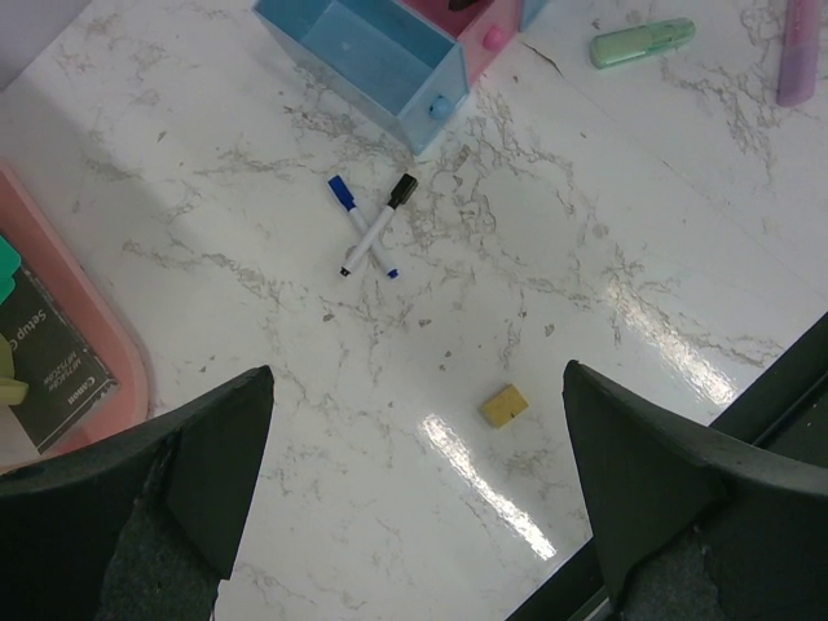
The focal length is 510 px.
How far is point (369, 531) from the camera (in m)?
0.422
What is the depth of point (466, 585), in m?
0.407
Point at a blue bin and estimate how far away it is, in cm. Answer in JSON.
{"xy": [397, 67], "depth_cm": 46.3}
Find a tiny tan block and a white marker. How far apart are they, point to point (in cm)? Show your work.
Tiny tan block: at (510, 401), depth ~ 40.8 cm
White marker: at (406, 186), depth ~ 43.8 cm
Offset across the image ~ 19.8 cm
Depth offset = 43.8 - 40.8 = 3.0 cm
Total distance = sqrt(offset across the image**2 + depth offset**2) = sqrt(19.8**2 + 3.0**2) = 20.0 cm
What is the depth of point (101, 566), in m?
0.070
